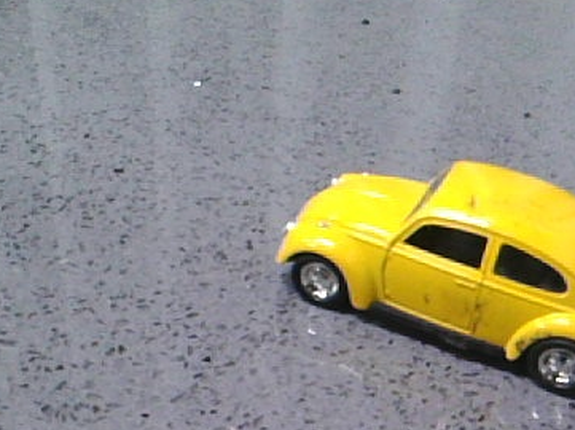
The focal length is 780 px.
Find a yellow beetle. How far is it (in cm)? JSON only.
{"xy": [486, 254], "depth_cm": 19.5}
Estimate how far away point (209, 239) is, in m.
0.238
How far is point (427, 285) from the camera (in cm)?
20.5
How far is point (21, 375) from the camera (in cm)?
18.3
